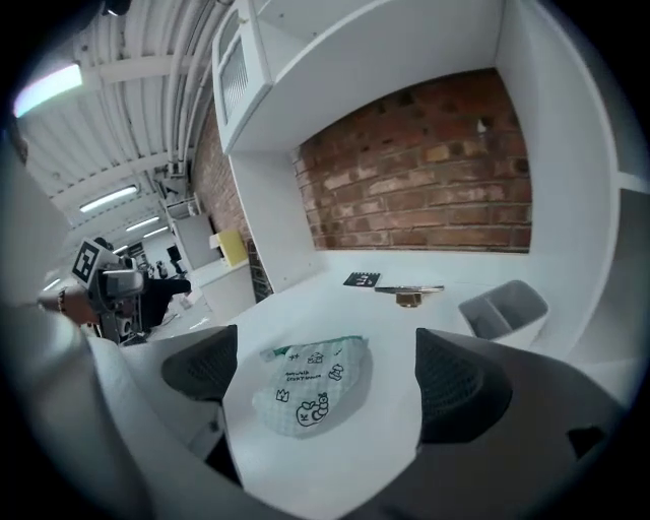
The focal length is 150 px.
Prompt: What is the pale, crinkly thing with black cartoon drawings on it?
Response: A printed plastic bag

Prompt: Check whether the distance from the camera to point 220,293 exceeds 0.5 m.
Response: yes

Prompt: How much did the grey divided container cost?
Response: I can't tell its price from the photo.

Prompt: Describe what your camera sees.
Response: A fisheye view shows your dark gripper fingers on either side of a pale printed bag on a white desk, with a grey divided container, white shelving and a brick wall behind, and an open workspace to the left.

